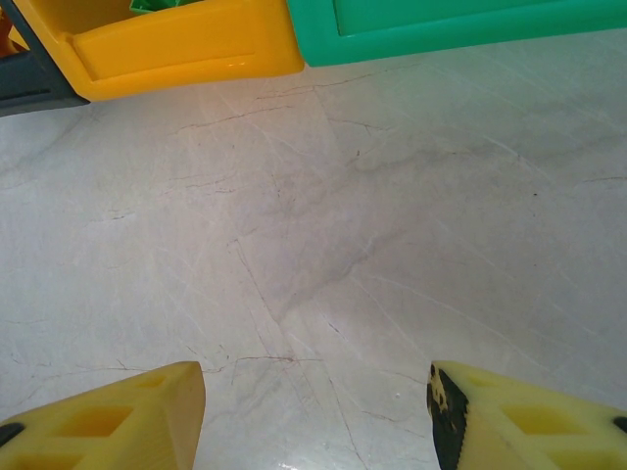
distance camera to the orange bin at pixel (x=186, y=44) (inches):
6.1
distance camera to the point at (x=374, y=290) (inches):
5.8
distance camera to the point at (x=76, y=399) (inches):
2.8
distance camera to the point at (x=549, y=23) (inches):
4.2
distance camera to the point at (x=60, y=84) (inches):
7.3
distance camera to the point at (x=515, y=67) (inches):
5.3
